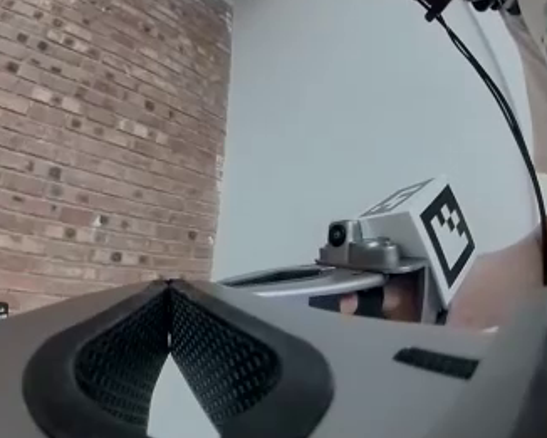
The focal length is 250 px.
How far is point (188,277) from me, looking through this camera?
roughly 0.997 m

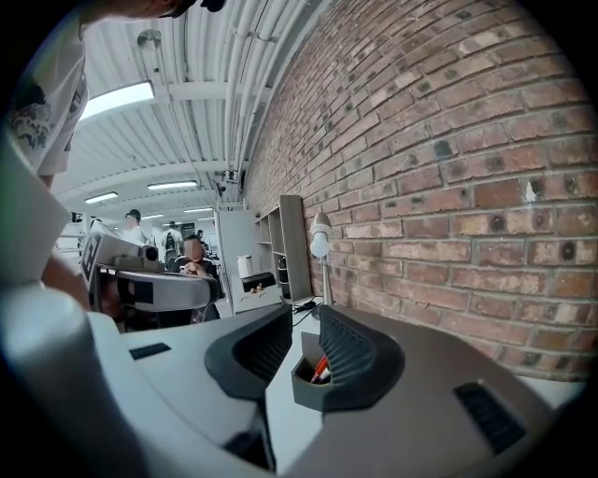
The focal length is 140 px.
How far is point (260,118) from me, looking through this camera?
roughly 1.403 m

